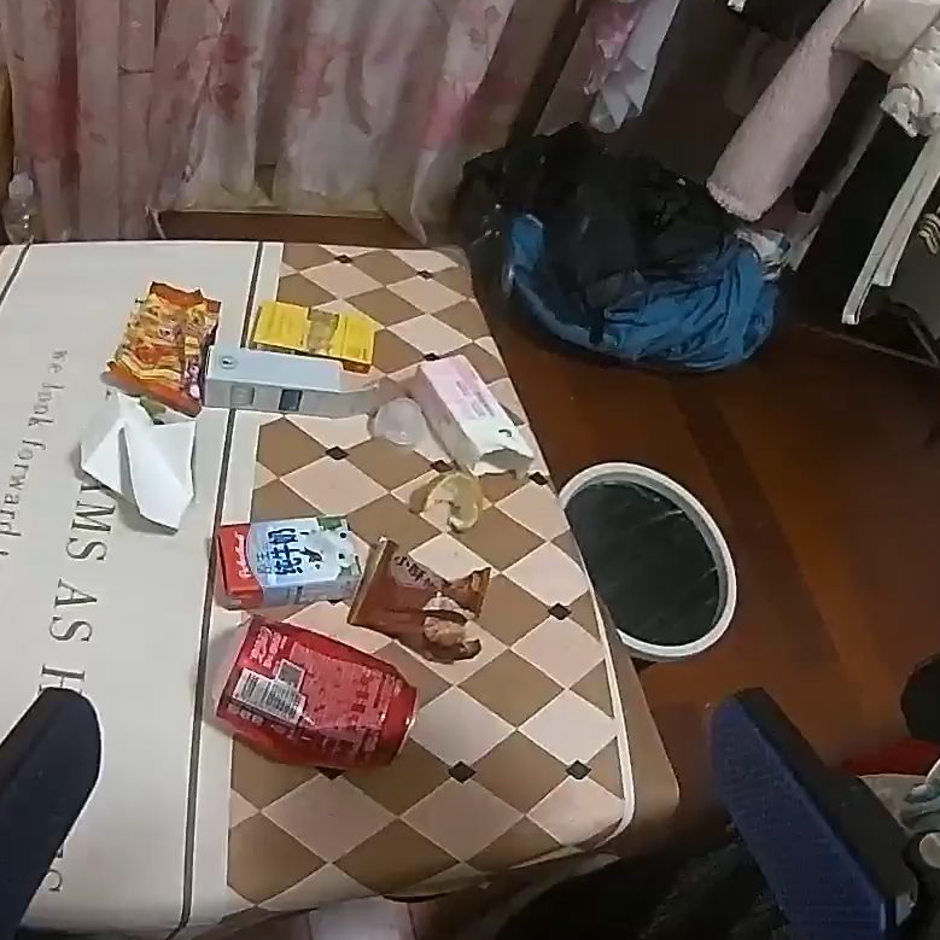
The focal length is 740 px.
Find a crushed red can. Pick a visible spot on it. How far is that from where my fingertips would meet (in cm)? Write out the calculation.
Where the fingertips would meet: at (400, 670), depth ≈ 13.1 cm
Crushed red can: at (314, 693), depth ≈ 38.9 cm
Ahead = object depth − fingertip depth = 38.9 − 13.1 = 25.8 cm
Right of the fingertips ≈ -4.7 cm
Down from the fingertips ≈ 8.2 cm
Distance = √(ahead² + right² + down²) = √(25.8² + (-4.7)² + 8.2²) = 27.5 cm
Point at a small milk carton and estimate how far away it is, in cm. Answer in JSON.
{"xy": [287, 565], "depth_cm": 45.3}
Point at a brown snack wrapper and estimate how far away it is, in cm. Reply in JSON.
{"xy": [421, 601], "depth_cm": 46.9}
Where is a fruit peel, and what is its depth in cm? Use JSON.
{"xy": [454, 496], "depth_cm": 55.4}
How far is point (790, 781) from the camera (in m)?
0.083
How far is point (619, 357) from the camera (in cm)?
132.2
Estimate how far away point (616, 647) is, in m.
0.533
